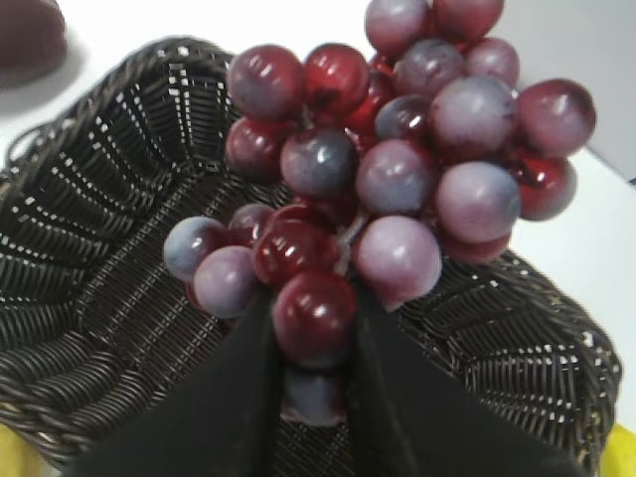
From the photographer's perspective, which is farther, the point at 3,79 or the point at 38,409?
the point at 3,79

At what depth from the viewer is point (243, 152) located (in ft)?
0.424

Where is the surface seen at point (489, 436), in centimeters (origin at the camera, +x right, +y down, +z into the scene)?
(2.1, 2.7, 6.2)

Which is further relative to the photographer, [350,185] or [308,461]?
[308,461]

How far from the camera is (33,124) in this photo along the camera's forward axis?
327 mm

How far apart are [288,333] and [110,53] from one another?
0.320 m

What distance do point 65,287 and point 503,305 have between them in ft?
0.786

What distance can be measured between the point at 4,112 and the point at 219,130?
155mm

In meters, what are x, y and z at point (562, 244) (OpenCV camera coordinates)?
(0.166, 0.017, 0.336)

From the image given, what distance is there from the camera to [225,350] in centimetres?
8.7

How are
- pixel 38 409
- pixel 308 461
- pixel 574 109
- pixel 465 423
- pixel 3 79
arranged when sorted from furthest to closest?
pixel 3 79
pixel 308 461
pixel 38 409
pixel 574 109
pixel 465 423

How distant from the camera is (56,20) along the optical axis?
1.017 ft

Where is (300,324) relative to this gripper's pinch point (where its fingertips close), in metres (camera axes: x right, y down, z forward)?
(-0.003, -0.005, -0.026)

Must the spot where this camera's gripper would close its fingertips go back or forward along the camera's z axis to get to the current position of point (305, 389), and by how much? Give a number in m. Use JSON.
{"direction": "back", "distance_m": 0.020}

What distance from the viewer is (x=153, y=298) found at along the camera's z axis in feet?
0.933

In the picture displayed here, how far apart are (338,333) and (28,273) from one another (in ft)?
0.715

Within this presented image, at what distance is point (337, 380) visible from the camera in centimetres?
10.2

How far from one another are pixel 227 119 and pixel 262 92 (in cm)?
17.7

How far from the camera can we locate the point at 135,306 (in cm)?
28.2

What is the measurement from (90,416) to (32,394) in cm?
2.7

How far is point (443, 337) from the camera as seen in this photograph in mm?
305

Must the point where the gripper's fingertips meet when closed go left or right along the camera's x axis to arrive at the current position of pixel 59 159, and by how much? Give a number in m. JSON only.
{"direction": "left", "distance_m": 0.126}

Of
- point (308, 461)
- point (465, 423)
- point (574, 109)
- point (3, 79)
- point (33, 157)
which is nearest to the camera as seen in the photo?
point (465, 423)

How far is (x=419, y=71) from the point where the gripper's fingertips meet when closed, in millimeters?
70

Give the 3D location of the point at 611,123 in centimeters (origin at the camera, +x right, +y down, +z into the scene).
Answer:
(21.6, -7.2, 36.4)

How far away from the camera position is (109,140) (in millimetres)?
258

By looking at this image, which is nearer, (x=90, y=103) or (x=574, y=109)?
(x=574, y=109)
